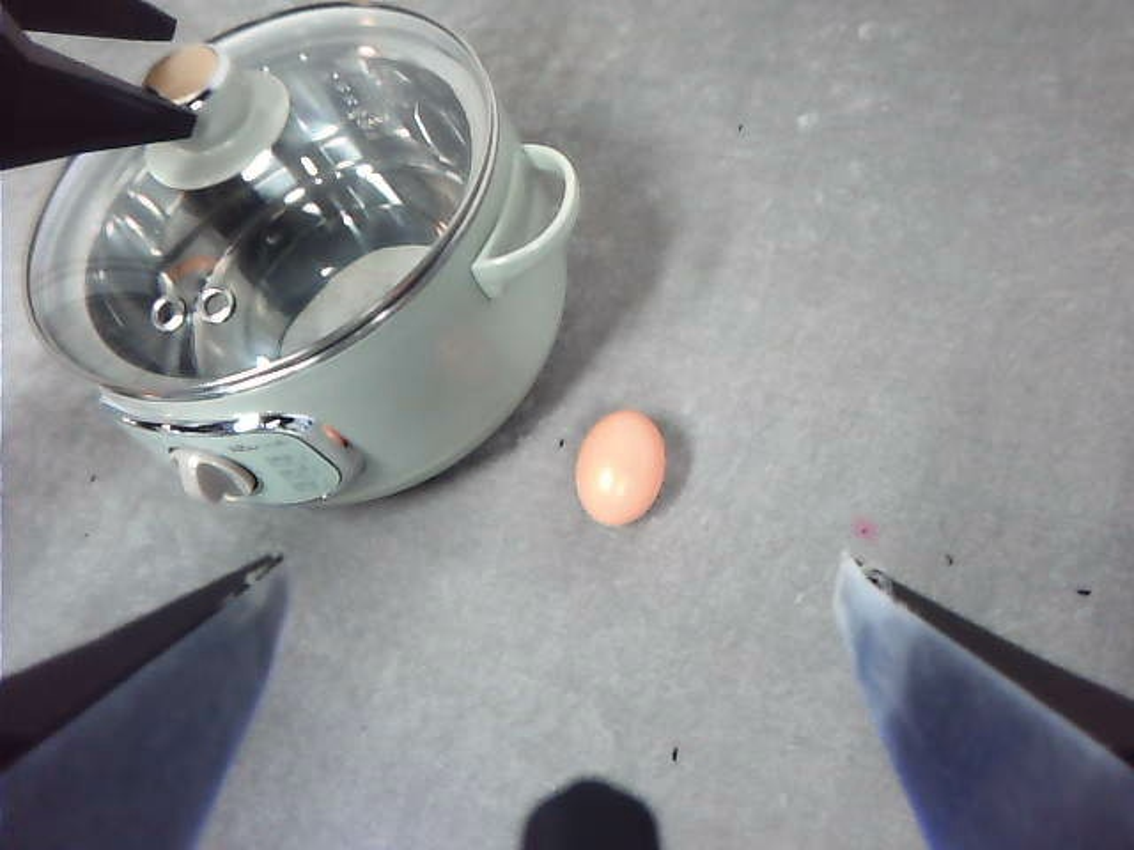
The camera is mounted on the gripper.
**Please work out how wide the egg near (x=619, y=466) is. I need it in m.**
Maybe 0.044 metres.

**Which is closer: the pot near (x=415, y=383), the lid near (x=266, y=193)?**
Closer: the pot

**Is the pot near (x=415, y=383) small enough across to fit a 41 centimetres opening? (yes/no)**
Yes.

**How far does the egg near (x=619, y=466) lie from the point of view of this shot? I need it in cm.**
Looks like 37.5 centimetres.

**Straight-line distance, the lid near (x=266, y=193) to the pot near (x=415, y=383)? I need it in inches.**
Close to 7.1 inches.

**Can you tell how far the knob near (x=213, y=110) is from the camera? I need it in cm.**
The depth is 33.2 centimetres.

